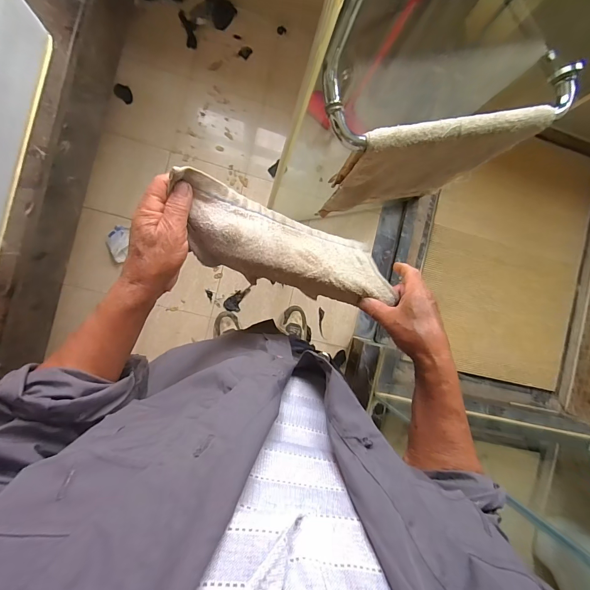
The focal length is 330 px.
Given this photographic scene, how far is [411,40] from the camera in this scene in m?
1.171

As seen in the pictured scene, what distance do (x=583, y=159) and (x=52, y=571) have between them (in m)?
2.010

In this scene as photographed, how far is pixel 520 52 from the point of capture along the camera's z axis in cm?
125.5

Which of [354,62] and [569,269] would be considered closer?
[354,62]

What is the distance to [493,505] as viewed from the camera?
1.212ft

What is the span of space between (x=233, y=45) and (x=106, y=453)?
1.707 m

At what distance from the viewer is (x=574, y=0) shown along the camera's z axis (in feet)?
4.244

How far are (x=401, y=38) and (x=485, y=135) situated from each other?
2.746 feet

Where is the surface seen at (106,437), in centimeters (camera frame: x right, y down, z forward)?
(-12.9, 9.7, 22.7)

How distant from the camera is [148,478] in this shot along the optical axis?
0.185m

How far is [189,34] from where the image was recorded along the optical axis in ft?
4.644

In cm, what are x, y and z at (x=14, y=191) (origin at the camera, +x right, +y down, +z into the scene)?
(-55.8, -20.6, 66.1)

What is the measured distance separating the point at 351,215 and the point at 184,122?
82.6 cm

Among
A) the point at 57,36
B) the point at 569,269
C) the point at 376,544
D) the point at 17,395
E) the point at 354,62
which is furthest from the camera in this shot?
the point at 569,269

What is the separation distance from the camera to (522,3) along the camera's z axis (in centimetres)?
115.0

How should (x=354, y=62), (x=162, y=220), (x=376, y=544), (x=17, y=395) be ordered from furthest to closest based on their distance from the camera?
(x=354, y=62) → (x=162, y=220) → (x=17, y=395) → (x=376, y=544)

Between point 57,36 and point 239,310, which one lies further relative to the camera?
point 239,310

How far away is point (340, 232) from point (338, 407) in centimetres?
128.2

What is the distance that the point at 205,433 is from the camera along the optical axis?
0.716 ft

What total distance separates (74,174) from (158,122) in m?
0.734

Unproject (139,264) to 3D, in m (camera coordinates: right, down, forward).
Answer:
(-0.170, -0.033, 0.365)

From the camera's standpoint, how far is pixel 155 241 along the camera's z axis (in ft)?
1.212

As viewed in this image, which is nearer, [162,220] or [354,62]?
[162,220]
